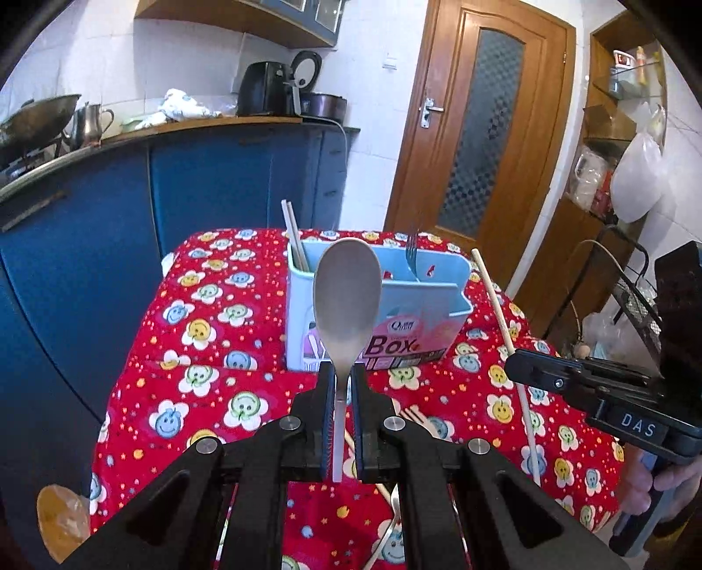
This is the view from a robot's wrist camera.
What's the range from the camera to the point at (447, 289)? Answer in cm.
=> 22.6 cm
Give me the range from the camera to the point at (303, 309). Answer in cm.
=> 21.7 cm
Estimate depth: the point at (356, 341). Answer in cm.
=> 12.5 cm
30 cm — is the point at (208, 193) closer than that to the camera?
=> no
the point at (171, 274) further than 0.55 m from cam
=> no
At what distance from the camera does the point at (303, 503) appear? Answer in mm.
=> 157 mm
